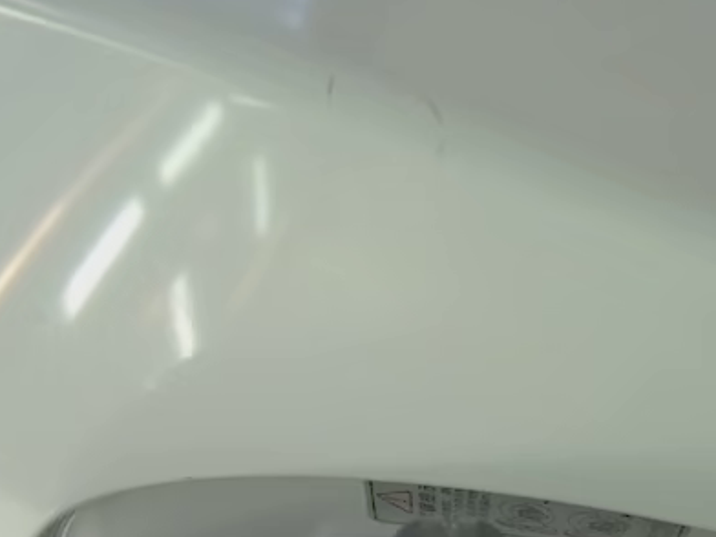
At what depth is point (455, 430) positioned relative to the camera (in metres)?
0.203

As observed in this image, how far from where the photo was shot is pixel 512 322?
17.6 centimetres

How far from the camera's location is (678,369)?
167 mm

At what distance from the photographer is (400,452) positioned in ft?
0.708

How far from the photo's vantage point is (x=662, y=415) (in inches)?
6.95

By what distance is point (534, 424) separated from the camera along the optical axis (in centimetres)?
19.2

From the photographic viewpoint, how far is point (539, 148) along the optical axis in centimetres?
15.0

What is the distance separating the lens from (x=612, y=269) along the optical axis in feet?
0.517

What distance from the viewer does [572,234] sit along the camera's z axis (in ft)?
0.515
